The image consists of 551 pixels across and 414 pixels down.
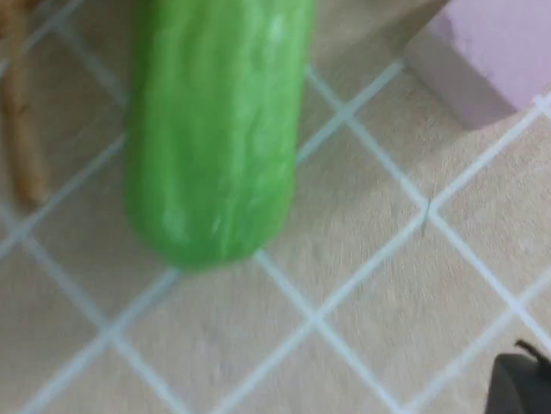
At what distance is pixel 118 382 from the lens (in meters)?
0.215

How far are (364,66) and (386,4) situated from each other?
2.2 cm

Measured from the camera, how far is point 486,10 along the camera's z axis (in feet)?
0.594

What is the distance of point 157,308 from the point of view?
21.7cm

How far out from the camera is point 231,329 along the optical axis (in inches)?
8.54

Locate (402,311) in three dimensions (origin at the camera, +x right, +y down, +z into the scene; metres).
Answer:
(0.040, 0.033, 0.219)

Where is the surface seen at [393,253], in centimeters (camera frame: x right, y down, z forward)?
(3.8, 1.5, 22.1)

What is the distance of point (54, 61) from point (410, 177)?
120 mm

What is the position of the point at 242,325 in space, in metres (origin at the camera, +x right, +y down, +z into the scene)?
(-0.010, 0.038, 0.217)

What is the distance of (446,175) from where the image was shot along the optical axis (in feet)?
0.731

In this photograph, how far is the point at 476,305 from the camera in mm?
220

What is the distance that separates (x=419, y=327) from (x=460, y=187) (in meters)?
0.047

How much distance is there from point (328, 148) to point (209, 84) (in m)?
0.066

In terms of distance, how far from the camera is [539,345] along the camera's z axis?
21.9cm

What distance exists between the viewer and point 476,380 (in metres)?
0.217

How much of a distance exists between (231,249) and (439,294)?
8.2cm

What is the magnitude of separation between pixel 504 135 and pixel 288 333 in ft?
0.311

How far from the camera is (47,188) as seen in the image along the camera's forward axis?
219mm
